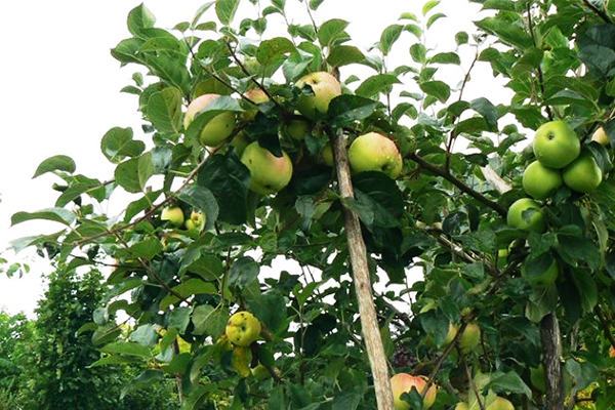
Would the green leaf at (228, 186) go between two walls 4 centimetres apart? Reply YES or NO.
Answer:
NO.
